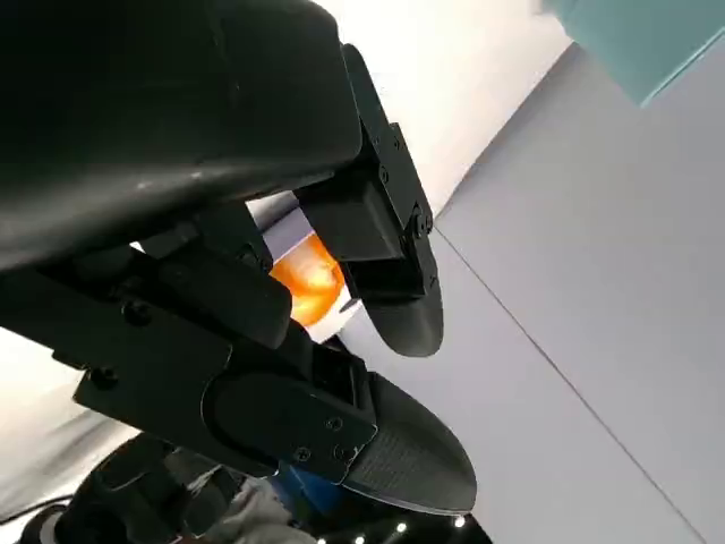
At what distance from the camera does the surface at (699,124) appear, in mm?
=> Close to 398 millimeters.
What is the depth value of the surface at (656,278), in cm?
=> Roughly 47.3 centimeters.
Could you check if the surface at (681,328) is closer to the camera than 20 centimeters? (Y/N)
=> N.
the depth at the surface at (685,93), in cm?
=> It's roughly 39.6 centimeters from the lens.
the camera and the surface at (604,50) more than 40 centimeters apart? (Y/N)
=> N.
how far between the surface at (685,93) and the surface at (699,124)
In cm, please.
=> approx 3.0 centimeters
